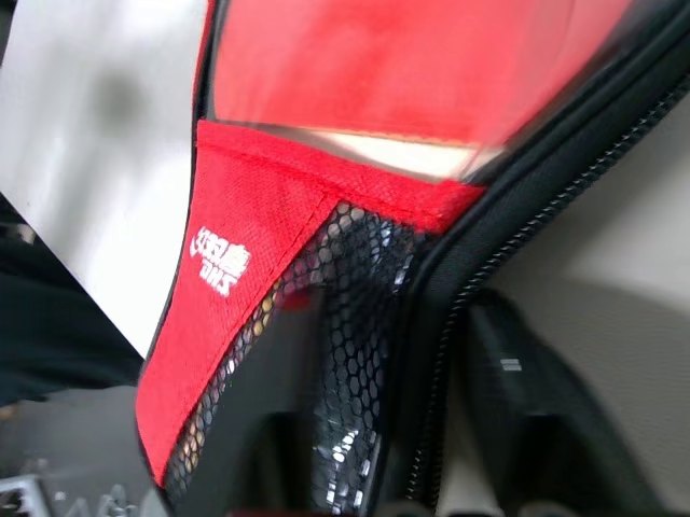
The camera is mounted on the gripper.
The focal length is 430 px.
**Question:** Which one is farther, camera-wise: the spot at pixel (313, 113) or the spot at pixel (369, 387)?
**Answer:** The spot at pixel (313, 113) sits farther back.

**Question:** How far into the scene is the spot at pixel (364, 228), counting from the camera?
**Answer:** Approximately 0.091 m.

**Question:** how far between the spot at pixel (341, 220) and the spot at pixel (313, 113)
**Answer:** Approximately 0.044 m.

**Question:** distance from the spot at pixel (440, 143) to the spot at pixel (334, 291)?
**Answer:** Around 0.040 m, point to point.

**Question:** Estimate the distance between the camera and the spot at pixel (469, 355).
**Answer:** The camera is 0.079 m from the spot at pixel (469, 355).

